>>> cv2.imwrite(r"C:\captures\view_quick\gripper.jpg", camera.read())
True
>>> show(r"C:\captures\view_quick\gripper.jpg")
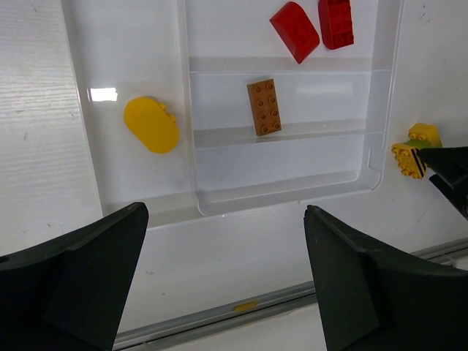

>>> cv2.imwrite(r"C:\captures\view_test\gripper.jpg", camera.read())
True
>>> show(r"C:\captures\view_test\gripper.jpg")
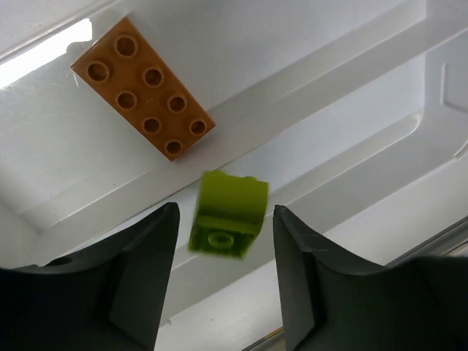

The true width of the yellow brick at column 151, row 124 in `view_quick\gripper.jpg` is 1.6 in.
